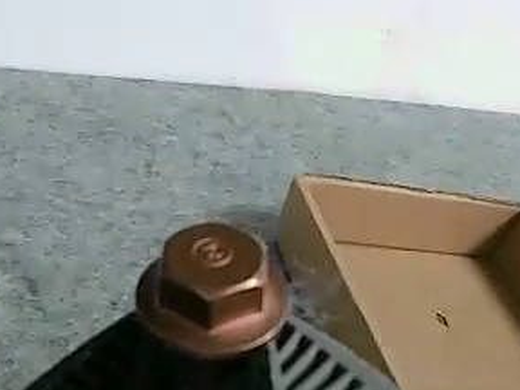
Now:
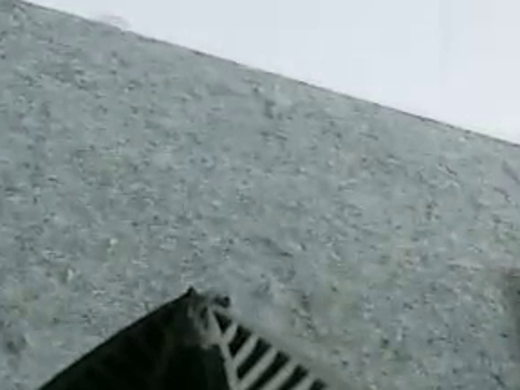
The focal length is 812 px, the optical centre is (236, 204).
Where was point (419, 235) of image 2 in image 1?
[141, 195]
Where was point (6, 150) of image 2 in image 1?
out of view
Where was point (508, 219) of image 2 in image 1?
[225, 160]
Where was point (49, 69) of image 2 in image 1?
out of view
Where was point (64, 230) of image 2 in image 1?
out of view
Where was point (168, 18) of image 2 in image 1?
out of view
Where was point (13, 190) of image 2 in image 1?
out of view
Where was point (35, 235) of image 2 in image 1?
out of view
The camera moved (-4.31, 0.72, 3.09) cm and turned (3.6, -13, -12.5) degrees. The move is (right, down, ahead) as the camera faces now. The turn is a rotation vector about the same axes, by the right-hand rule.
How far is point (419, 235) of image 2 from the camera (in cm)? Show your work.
Match in image 1: (141, 195)
Lens distortion: small
Corrected for the turn = (141, 195) rotated by (-3.6, 13, 12.5) degrees = (323, 246)
Shift in x = 323 − 419 = -96 px
Pixels from centre = 323 − 236 = 87 px
Depth = (focal length × move right − pixels from centre × move ahead) / shift = (812 × (-4.31) − 87 × 3.09) / (-96) = (-3499.72 − 268.83) / (-96) = -3768.55 / (-96) = 39.3 cm
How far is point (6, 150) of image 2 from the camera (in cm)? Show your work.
Match in image 1: out of view, so can't triangulate
Depth by eye ≈ 33.3 cm
